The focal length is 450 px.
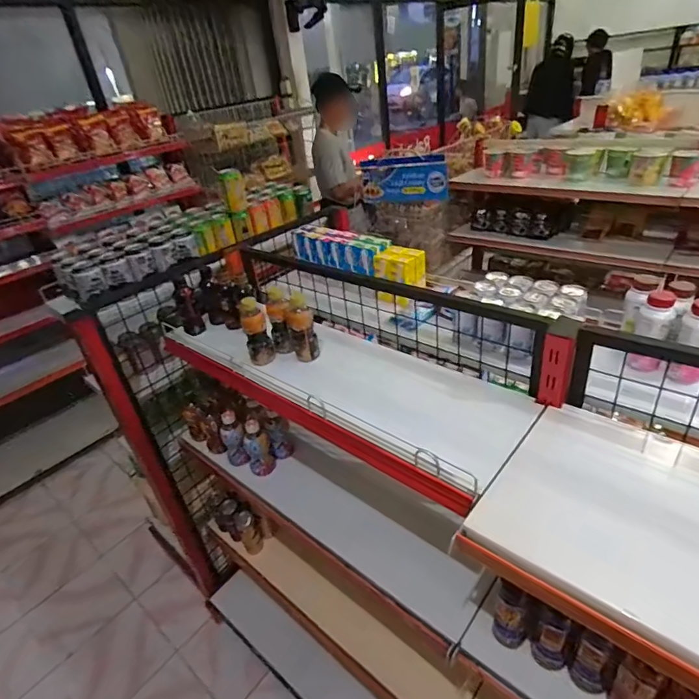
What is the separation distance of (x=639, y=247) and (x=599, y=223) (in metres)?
0.186

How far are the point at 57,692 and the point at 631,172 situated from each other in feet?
8.688

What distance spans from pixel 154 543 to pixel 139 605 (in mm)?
240

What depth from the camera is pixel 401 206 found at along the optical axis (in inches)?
79.73

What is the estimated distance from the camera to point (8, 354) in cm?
214.8

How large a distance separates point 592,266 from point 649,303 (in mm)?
1399

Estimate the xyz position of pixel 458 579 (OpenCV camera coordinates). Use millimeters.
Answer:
(294, 618, 1207)

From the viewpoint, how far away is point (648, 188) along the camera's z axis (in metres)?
1.628

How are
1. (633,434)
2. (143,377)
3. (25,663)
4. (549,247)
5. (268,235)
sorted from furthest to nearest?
(549,247)
(25,663)
(268,235)
(143,377)
(633,434)

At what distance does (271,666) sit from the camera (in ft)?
4.701

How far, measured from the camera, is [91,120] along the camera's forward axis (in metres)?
2.229

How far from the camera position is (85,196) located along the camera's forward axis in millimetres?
2146

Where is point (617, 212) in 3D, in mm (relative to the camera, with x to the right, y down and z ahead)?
(1057, -539, 1774)

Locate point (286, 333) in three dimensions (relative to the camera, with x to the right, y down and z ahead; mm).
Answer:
(-136, -35, 975)

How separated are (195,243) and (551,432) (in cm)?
101.6

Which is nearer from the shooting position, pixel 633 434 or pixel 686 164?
pixel 633 434

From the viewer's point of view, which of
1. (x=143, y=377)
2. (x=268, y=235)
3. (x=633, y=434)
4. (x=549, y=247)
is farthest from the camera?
(x=549, y=247)

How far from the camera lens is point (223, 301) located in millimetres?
1076

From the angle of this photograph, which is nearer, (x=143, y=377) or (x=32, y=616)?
(x=143, y=377)

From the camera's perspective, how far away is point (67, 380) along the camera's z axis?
7.818 ft

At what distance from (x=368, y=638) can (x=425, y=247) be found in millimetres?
1584

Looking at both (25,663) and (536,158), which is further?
(536,158)

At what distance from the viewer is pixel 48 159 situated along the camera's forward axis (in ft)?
6.816
